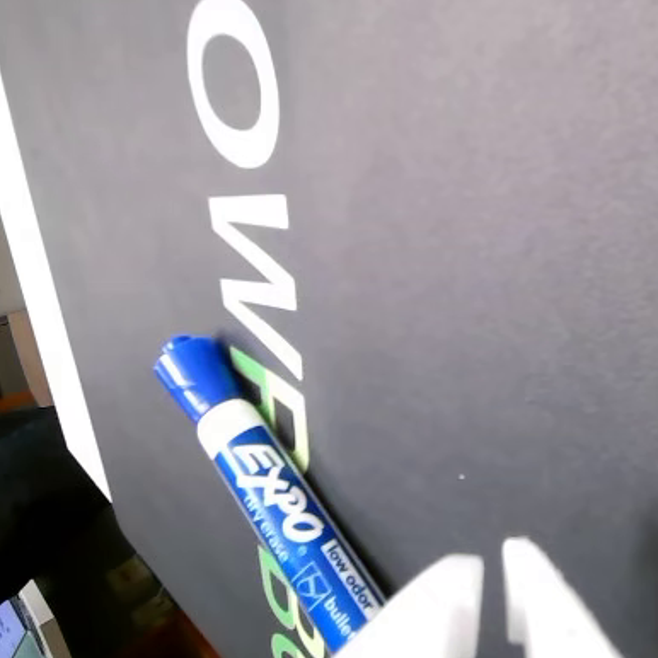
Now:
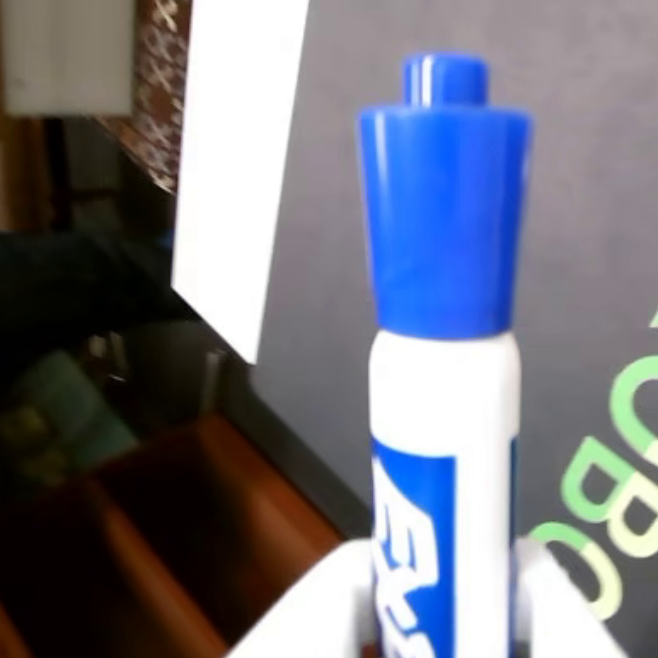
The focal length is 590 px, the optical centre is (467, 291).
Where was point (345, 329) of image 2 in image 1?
[142, 464]
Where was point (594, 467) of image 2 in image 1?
[278, 566]
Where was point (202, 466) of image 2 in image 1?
hidden
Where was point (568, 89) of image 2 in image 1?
[139, 234]
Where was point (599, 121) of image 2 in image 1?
[158, 256]
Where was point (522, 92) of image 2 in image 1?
[125, 242]
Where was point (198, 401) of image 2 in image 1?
hidden
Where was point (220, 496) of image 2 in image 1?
hidden
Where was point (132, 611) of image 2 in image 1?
out of view
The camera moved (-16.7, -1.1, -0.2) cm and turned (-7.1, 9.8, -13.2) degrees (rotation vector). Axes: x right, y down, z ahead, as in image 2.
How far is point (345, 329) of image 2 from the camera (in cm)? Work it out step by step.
Match in image 1: (142, 464)
Lens distortion: small
With the camera's turn undone = (142, 464) rotated by (7.1, -9.8, 13.2) degrees = (-22, 306)
Disparity in x = -22 - 345 = -367 px
Pixels from centre = -22 - 467 = -489 px
Depth = (focal length * move right - pixels from centre * move ahead) / disparity = (590 * (-16.7) - (-489) * (-0.2)) / (-367) = (-9853 - 97.8) / (-367) = -9950.8 / (-367) = 27.1 cm
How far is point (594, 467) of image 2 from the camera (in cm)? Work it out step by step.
Match in image 1: (278, 566)
Lens distortion: small
With the camera's turn undone = (278, 566) rotated by (7.1, -9.8, 13.2) degrees = (118, 437)
Disparity in x = 118 - 594 = -476 px
Pixels from centre = 118 - 467 = -349 px
Depth = (focal length * move right - pixels from centre * move ahead) / disparity = (590 * (-16.7) - (-349) * (-0.2)) / (-476) = (-9853 - 69.8) / (-476) = -9922.8 / (-476) = 20.8 cm
